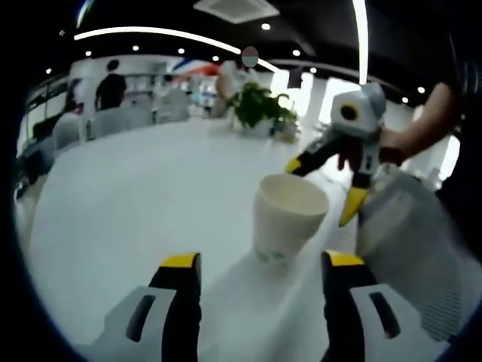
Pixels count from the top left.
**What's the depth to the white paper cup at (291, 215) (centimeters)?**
That's 12.8 centimeters.

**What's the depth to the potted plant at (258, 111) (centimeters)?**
That's 76.8 centimeters.

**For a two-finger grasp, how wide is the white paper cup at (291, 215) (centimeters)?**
roughly 6.4 centimeters

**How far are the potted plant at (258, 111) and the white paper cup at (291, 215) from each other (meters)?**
Roughly 0.760 meters in a straight line.

